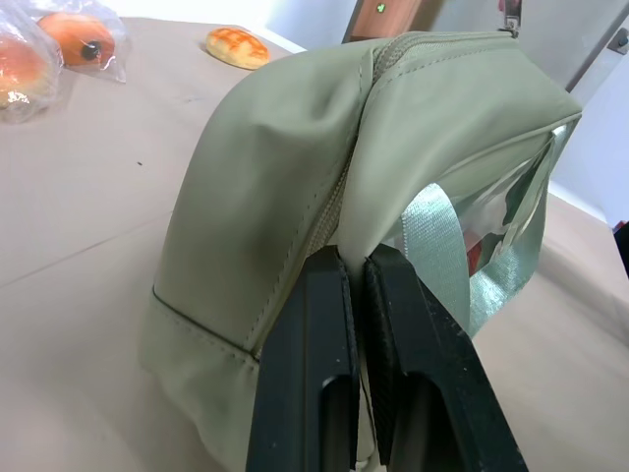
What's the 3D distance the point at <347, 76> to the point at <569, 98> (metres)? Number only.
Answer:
0.116
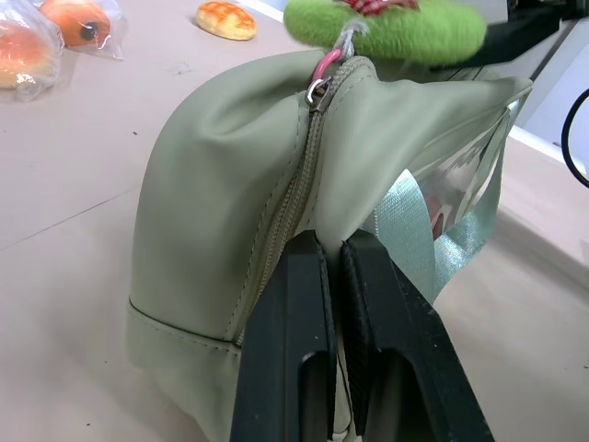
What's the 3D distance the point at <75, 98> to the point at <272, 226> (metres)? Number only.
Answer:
0.321
